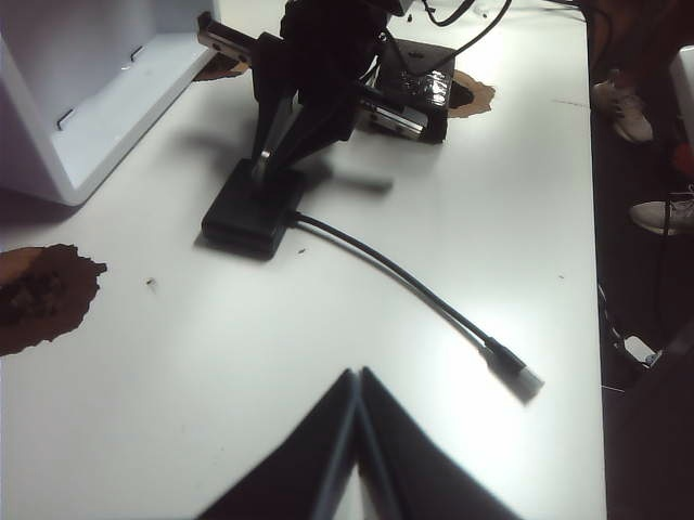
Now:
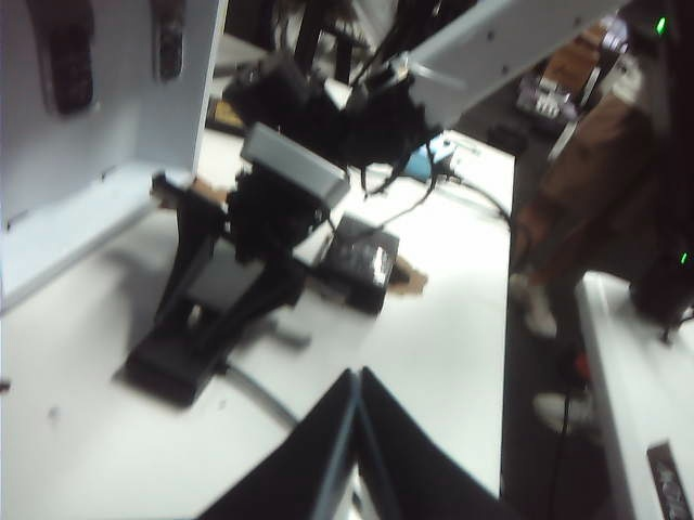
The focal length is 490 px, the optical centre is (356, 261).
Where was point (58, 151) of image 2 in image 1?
[77, 34]
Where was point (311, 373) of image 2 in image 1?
[382, 209]
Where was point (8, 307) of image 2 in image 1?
[83, 200]
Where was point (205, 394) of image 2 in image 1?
[283, 245]
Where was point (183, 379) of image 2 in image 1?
[259, 234]
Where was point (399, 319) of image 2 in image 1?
[468, 140]
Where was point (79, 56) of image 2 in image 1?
out of view
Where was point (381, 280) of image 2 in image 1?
[439, 102]
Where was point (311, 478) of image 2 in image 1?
on the gripper
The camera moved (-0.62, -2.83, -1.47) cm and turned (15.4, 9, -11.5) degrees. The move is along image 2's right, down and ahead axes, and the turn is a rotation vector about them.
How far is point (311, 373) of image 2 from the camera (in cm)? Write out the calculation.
Match in image 1: (382, 209)
Lens distortion: small
With the camera's turn undone = (382, 209) rotated by (-15.4, -9, 11.5) degrees = (301, 340)
Shift in y = 340 − 373 = -33 px
Pixels from centre = 340 − 261 = 79 px
Depth = (focal length × move down − pixels from centre × move ahead) / shift = (490 × (-2.83) − 79 × (-1.47)) / (-33) = (-1386.7 − (-116.13)) / (-33) = -1270.57 / (-33) = 38.5 cm
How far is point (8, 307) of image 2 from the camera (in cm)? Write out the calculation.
Match in image 1: (83, 200)
Lens distortion: small
With the camera's turn undone = (83, 200) rotated by (-15.4, -9, 11.5) degrees = (-17, 266)
Shift in y = 266 − 307 = -41 px
Pixels from centre = 266 − 261 = 5 px
Depth = (focal length × move down − pixels from centre × move ahead) / shift = (490 × (-2.83) − 5 × (-1.47)) / (-41) = (-1386.7 − (-7.35)) / (-41) = -1379.35 / (-41) = 33.6 cm
